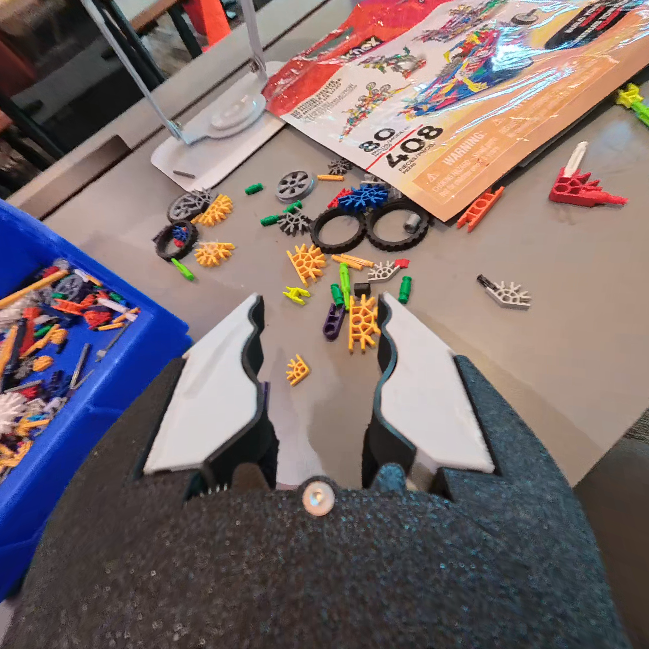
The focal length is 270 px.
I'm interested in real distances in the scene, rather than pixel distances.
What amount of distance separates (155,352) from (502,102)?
0.968 ft

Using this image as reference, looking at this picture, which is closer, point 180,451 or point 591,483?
point 180,451

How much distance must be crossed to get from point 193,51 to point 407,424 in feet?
7.367

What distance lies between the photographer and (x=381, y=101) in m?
0.265

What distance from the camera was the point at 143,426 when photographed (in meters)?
0.069

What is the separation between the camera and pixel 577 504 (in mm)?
54

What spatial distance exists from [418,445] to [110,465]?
7.0 centimetres

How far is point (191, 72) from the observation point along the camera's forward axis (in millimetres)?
483

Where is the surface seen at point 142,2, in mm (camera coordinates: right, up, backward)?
(-792, 1399, -1184)

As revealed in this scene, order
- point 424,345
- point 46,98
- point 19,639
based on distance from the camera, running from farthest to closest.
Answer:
point 46,98
point 424,345
point 19,639

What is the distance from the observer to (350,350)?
16.5 cm

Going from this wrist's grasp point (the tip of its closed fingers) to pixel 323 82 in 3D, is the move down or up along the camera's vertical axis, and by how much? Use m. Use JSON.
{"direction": "up", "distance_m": 0.256}

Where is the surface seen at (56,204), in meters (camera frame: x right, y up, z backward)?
(-0.396, 0.178, -0.403)

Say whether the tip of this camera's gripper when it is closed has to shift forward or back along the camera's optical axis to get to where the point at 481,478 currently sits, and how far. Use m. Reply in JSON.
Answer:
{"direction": "back", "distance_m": 0.093}

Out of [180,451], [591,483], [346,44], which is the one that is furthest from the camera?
[346,44]

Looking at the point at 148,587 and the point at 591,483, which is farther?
the point at 591,483

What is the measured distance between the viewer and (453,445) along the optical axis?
64 mm

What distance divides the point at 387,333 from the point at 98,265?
141 millimetres

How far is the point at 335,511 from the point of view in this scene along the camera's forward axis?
0.163ft

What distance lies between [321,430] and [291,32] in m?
0.585

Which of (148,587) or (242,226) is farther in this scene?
(242,226)

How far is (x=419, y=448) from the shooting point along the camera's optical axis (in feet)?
0.210

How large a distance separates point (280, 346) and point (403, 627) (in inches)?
6.12

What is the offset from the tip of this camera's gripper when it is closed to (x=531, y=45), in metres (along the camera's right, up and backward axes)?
(0.171, 0.215, -0.073)

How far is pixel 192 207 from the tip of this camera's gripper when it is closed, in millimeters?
208

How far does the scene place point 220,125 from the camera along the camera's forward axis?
32.9 cm

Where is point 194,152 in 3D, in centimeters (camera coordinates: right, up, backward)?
(-16.1, 21.3, -33.7)
